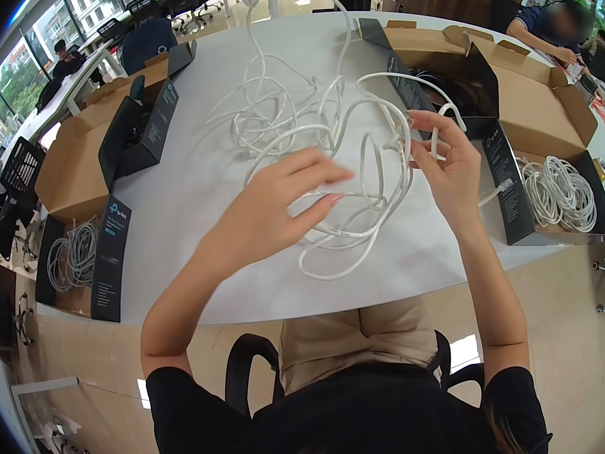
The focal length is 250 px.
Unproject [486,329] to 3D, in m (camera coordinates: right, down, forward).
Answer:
(0.251, 0.147, 0.262)

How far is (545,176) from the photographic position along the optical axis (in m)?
0.30

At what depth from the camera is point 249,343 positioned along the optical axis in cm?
48.9

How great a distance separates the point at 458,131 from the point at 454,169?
0.04 m

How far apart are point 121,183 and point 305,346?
1.849 ft

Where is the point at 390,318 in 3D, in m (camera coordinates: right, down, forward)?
(0.188, 0.202, 0.501)

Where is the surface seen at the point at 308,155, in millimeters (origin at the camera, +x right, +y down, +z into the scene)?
(4, -62, 215)

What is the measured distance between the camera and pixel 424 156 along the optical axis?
234 mm

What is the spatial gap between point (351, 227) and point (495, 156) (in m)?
0.32

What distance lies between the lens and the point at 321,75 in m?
0.51

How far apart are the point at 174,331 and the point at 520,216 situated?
52.4 centimetres

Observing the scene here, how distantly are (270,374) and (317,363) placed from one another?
208mm

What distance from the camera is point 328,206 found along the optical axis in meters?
0.23

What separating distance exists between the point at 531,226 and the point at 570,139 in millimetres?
371

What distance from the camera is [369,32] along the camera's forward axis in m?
0.56

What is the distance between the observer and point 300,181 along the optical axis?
19.6cm

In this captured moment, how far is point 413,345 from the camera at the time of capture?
457 millimetres

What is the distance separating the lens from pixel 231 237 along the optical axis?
20.2cm
